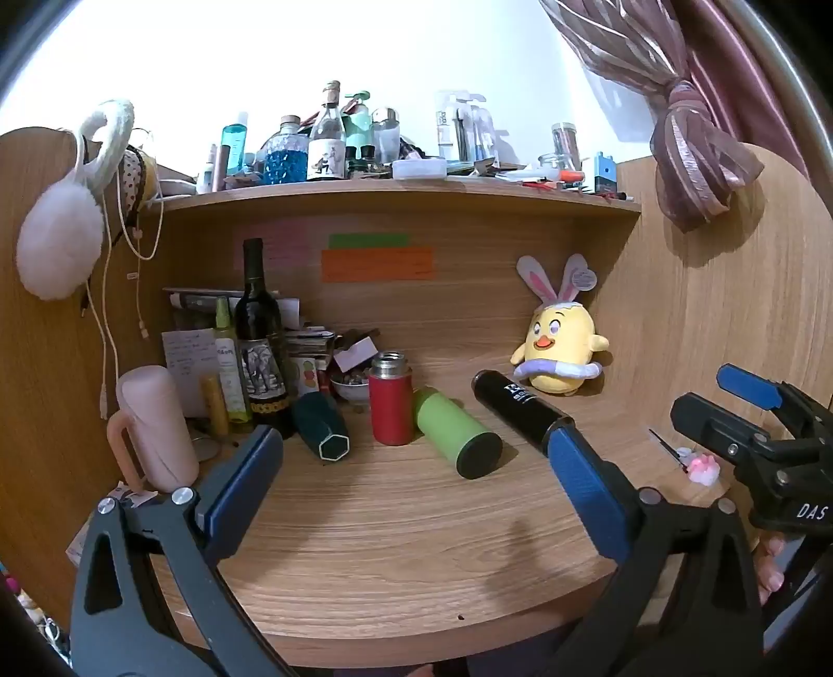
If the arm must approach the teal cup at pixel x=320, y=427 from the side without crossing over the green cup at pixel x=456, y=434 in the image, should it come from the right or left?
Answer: left
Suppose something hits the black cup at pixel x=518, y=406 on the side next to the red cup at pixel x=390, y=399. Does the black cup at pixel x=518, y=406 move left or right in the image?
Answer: right
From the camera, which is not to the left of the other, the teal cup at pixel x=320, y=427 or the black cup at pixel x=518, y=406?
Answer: the black cup
